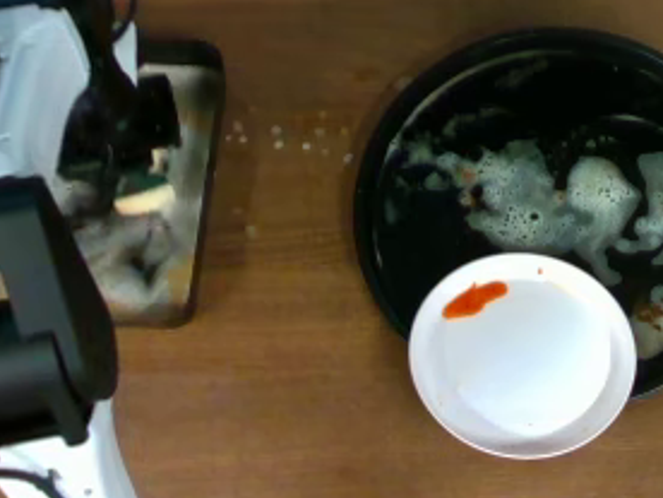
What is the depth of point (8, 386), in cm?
54.3
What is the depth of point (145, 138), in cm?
85.1
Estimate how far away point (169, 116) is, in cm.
85.9
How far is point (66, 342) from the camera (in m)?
0.540
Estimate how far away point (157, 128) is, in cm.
85.5
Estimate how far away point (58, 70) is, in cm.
65.0
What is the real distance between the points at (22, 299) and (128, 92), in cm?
30.7
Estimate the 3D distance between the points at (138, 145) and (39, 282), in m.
0.333
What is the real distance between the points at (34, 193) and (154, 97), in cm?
35.0
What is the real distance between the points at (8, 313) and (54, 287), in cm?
4.1
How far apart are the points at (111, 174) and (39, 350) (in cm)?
34.7
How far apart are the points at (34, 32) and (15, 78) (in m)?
0.045
